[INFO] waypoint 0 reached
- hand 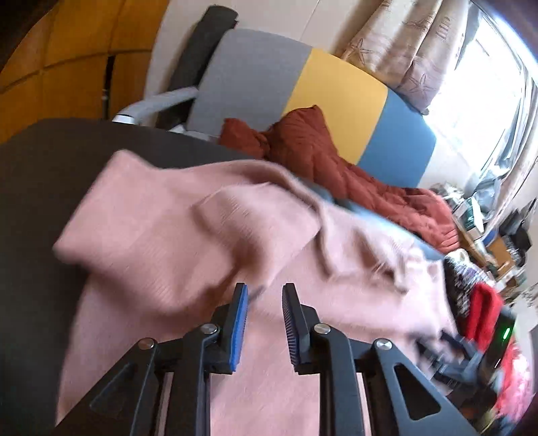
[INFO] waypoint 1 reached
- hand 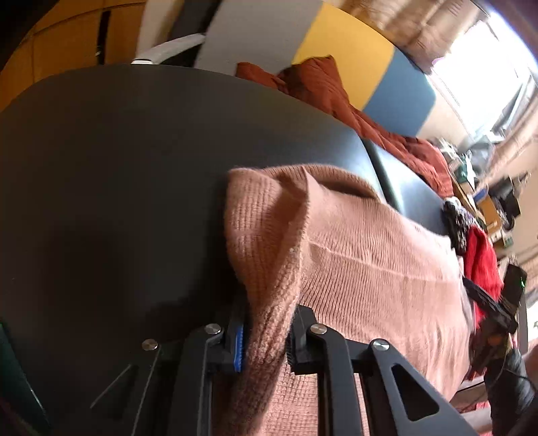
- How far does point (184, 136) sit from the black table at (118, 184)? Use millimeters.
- It comes to 87 mm.
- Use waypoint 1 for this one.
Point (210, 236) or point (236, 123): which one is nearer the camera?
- Point (210, 236) is closer.
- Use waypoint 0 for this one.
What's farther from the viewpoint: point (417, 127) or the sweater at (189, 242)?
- That would be point (417, 127).
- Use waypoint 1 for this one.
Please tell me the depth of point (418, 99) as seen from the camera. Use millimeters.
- Its depth is about 641 mm.
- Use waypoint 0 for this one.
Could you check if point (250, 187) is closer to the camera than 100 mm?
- No.
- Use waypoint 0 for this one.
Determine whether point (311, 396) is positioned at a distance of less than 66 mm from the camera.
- No.
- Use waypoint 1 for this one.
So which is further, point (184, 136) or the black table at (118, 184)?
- That's point (184, 136).
